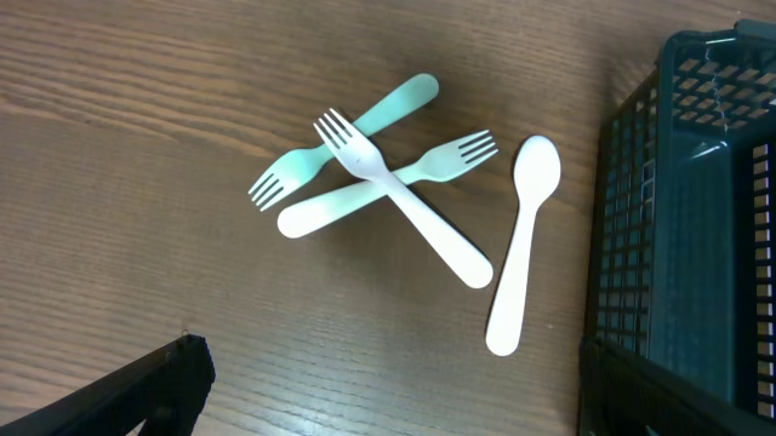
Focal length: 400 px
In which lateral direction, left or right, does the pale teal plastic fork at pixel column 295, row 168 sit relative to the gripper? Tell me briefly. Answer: Left!
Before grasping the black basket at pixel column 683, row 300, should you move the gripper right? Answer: Yep.
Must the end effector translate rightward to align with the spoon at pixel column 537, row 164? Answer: Yep.
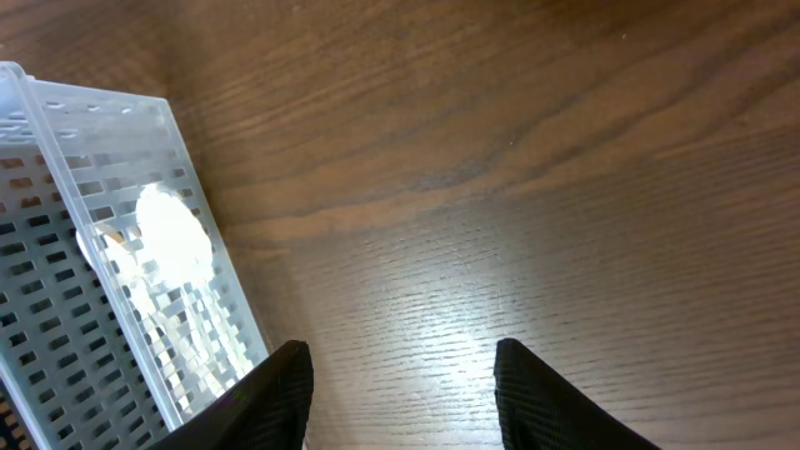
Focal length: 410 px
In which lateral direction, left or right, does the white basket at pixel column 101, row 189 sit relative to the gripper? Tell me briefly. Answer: Left!
